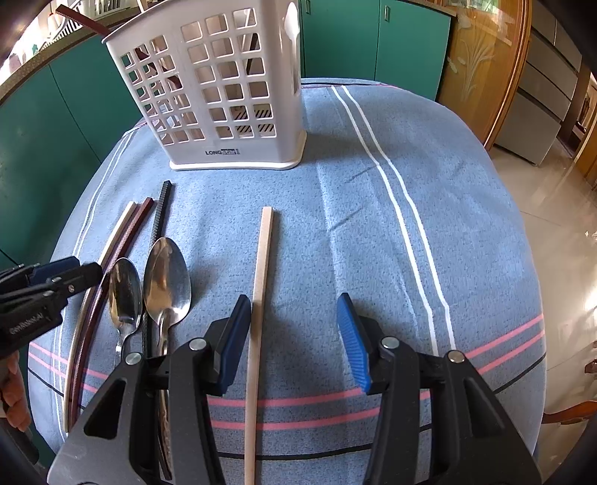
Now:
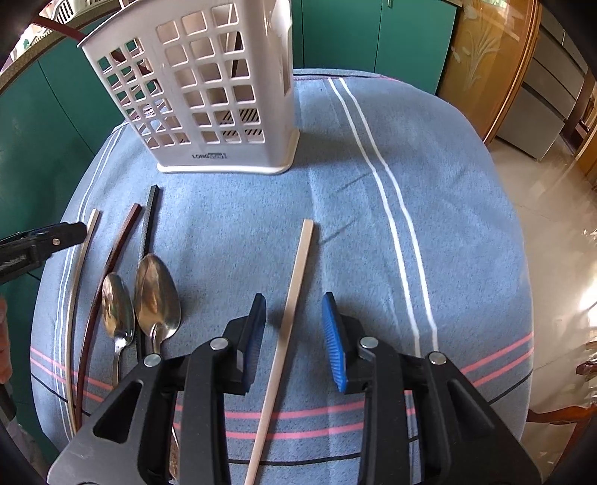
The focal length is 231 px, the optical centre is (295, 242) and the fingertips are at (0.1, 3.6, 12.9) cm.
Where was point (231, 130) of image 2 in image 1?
[245, 125]
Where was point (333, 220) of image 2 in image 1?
[342, 207]
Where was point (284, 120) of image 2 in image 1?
[294, 118]
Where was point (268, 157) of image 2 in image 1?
[279, 152]
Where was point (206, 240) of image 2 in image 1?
[218, 229]
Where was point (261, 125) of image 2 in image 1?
[273, 120]
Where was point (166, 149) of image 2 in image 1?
[181, 145]
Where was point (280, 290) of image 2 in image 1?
[292, 273]
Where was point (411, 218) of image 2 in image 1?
[415, 205]
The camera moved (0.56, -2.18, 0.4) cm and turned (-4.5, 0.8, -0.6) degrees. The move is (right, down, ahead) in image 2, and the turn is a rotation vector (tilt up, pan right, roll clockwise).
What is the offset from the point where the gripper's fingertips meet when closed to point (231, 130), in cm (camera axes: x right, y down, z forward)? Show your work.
Same point in image 1: (245, 125)
Lens distortion: significant, but it mostly cancels in the depth
Without the rotation = (245, 125) rotated by (4.5, -0.8, 0.6) degrees = (241, 100)
Shift in y = 100 − 130 = -30 px
Pixels from centre = 100 − 242 = -142 px
Depth = (focal length × move down − pixels from centre × move ahead) / shift = (231 × (-2.18) − (-142) × 0.4) / (-30) = (-503.58 − (-56.8)) / (-30) = -446.78 / (-30) = 14.9 cm
Right of the camera ≈ -4.7 cm
Down from the camera ≈ -8.1 cm
From the fingertips = (right, down, depth) − fingertips = (-4.7, -8.1, 14.9) − (0.1, 3.6, 12.9) = (-4.8, -11.7, 2.0) cm
Would the fingertips close on that exact spot? no
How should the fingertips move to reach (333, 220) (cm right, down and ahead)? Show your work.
Same point in image 1: (342, 207)
Lens distortion: small
Without the rotation = (342, 207) rotated by (4.5, -0.8, 0.6) degrees = (340, 189)
Shift in y = 189 − 220 = -31 px
Pixels from centre = 189 − 242 = -53 px
Depth = (focal length × move down − pixels from centre × move ahead) / shift = (231 × (-2.18) − (-53) × 0.4) / (-31) = (-503.58 − (-21.2)) / (-31) = -482.38 / (-31) = 15.6 cm
Right of the camera = (x − centre x) × depth / focal length = (333 − 295) × 15.6 / 231 = 2.6 cm
Down from the camera = (y − centre y) × depth / focal length = (220 − 242) × 15.6 / 231 = -1.5 cm
From the fingertips = (right, down, depth) − fingertips = (2.6, -1.5, 15.6) − (0.1, 3.6, 12.9) = (2.5, -5.1, 2.7) cm
Would the fingertips close on that exact spot? no
